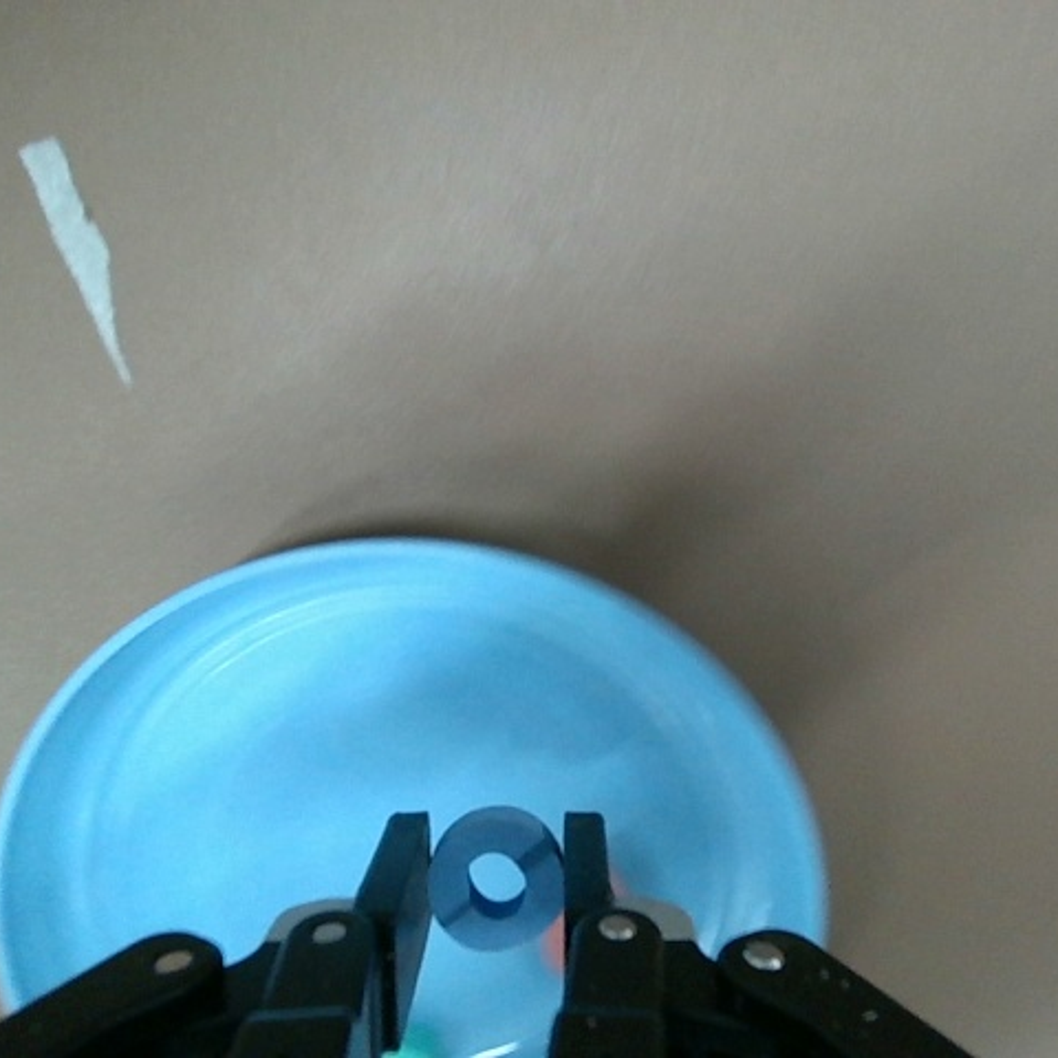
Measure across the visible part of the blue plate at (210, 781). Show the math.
True span ≈ 17.2 cm
Edges: (5, 788), (767, 727)
Span in the image = sqrt((767 - 5)^2 + (788 - 727)^2) = 764 px
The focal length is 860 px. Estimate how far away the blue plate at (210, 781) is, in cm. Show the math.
Distance = focal length * true span / span in the image = 860 * 17.2 / 764 = 19.4 cm
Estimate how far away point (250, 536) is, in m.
0.21
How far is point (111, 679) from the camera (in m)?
0.19
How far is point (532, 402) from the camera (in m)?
0.20
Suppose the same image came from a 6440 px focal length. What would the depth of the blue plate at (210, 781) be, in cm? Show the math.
Distance = focal length * true span / span in the image = 6440 * 17.2 / 764 = 145.0 cm
